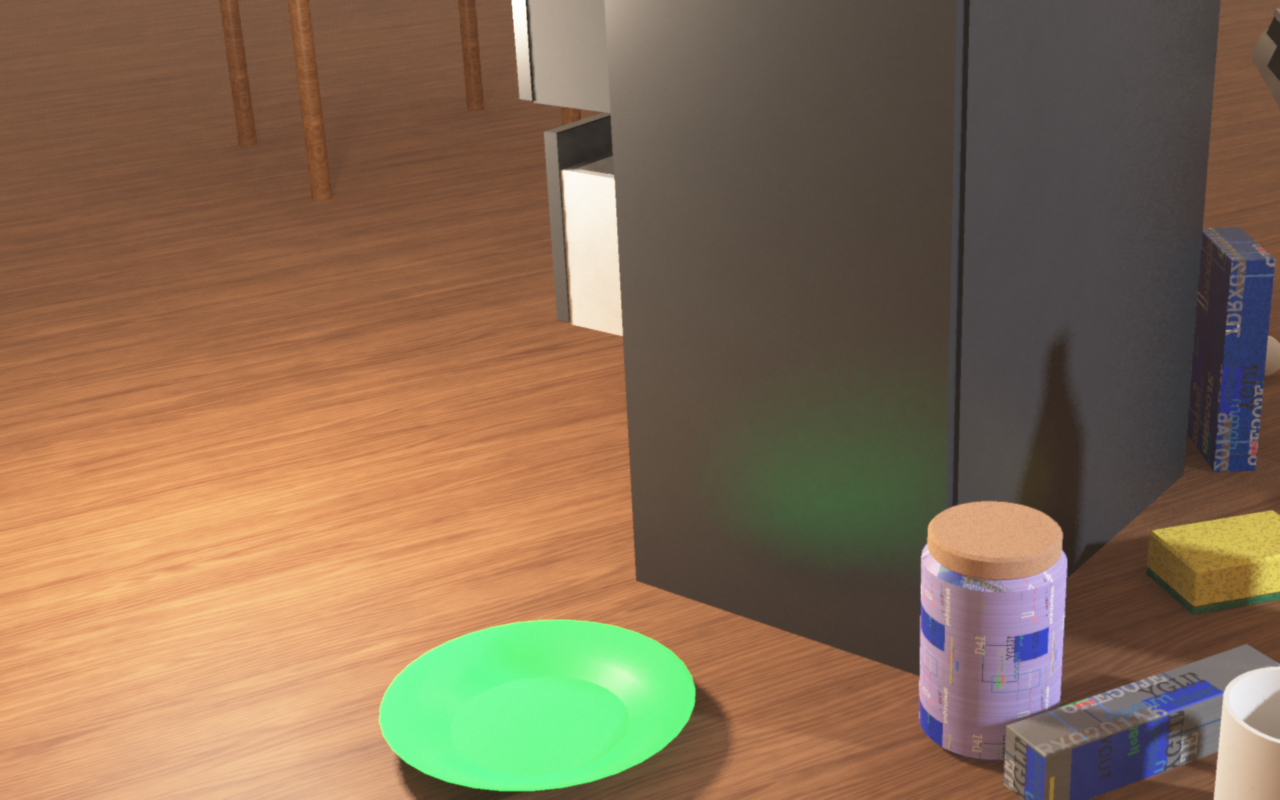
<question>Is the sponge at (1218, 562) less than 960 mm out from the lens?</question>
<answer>No.</answer>
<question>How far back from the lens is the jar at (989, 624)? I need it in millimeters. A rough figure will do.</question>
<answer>Around 1036 mm.</answer>
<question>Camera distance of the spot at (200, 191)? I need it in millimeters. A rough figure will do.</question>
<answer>Around 2447 mm.</answer>
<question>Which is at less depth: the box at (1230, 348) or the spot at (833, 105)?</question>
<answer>The spot at (833, 105).</answer>
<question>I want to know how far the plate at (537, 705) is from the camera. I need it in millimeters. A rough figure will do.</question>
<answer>Around 1156 mm.</answer>
